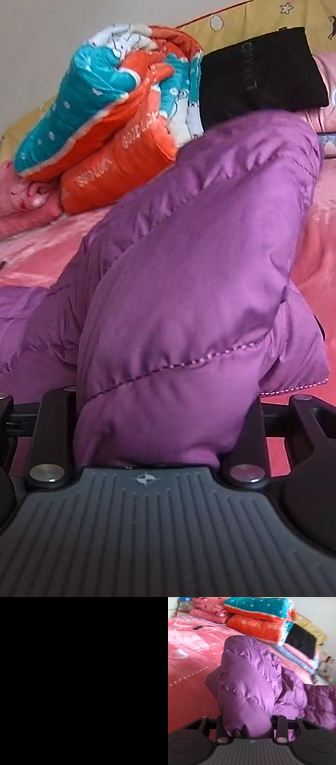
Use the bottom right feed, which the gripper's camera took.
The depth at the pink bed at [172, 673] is 22.7 centimeters.
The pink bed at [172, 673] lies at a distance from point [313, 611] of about 156.9 centimeters.
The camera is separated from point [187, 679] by 24.3 centimeters.
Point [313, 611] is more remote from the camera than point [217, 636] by 34.9 centimeters.
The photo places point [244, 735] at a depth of 6.9 centimeters.
